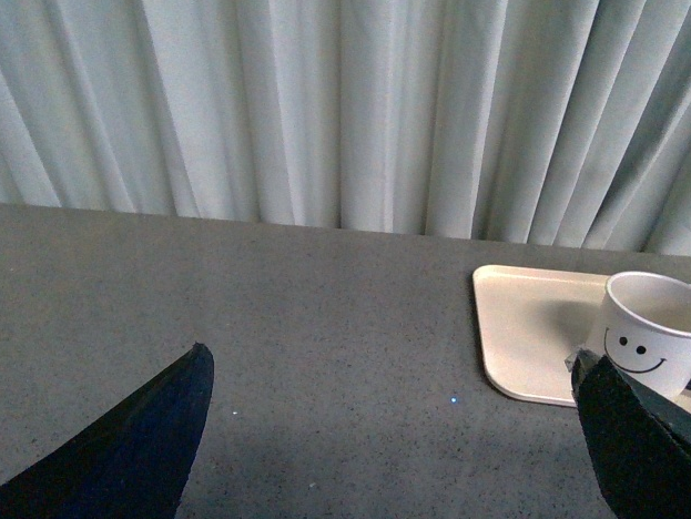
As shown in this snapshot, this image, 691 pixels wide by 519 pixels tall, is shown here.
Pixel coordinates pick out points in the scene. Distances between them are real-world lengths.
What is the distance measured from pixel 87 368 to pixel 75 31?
1.429 ft

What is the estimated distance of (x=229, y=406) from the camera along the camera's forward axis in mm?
390

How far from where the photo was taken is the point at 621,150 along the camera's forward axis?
22.27 inches

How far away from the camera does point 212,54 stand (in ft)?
1.974

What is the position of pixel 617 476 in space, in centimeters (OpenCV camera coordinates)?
(5.2, 4.2, 8.3)

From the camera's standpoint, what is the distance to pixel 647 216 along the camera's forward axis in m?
0.651

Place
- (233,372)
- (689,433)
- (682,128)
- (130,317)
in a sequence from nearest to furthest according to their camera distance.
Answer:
1. (689,433)
2. (233,372)
3. (130,317)
4. (682,128)

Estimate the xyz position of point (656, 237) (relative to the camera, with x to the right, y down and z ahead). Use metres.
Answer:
(0.469, -0.033, 0.660)

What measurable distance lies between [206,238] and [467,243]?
39.8 cm

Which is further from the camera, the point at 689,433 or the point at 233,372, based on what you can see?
the point at 233,372

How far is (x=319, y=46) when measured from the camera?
579mm

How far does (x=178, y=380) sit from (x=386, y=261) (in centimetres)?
54.8

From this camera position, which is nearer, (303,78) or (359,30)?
(359,30)

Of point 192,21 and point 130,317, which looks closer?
point 130,317

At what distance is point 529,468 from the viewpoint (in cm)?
33.9

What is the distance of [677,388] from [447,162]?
0.367 metres

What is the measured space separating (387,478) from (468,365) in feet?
0.502

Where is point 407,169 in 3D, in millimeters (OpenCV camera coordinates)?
(91, -132, 649)

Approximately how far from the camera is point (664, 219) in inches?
25.26

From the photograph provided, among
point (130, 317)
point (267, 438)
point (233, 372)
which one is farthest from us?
point (130, 317)

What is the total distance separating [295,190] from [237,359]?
310 millimetres

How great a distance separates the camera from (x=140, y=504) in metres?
0.073

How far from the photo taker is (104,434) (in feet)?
0.230
